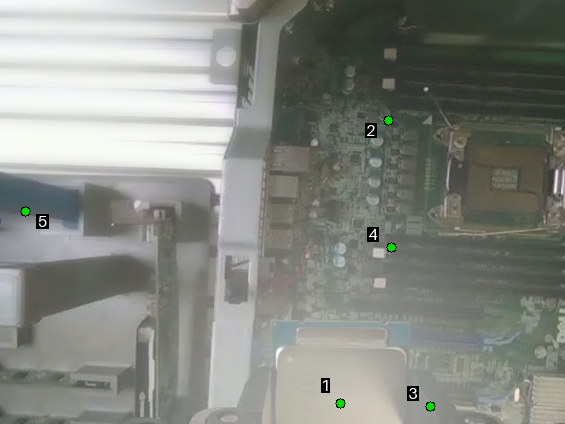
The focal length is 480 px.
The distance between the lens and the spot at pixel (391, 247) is 336 mm.
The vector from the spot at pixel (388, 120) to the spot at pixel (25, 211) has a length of 245 mm.
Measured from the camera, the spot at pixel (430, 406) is 112 mm away.
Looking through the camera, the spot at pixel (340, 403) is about 133 mm away.
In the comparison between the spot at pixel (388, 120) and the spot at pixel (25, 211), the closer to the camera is the spot at pixel (25, 211).
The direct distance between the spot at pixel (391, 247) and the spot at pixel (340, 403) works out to 214 mm.
